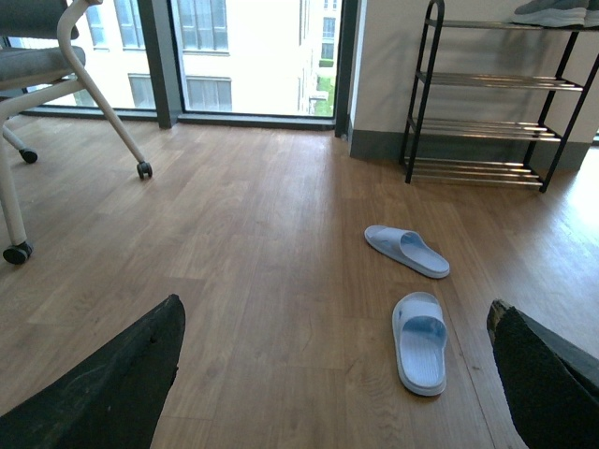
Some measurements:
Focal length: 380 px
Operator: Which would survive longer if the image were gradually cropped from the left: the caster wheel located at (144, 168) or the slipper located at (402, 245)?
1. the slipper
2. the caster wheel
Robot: 1. the slipper
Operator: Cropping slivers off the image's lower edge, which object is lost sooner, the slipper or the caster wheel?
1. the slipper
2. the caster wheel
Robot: 1. the slipper
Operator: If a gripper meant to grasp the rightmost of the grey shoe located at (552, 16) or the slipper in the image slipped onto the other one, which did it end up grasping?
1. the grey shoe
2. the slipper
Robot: 2. the slipper
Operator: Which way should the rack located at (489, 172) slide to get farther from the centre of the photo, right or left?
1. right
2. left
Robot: 1. right
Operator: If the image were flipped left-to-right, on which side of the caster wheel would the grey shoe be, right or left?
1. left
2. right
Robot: 1. left
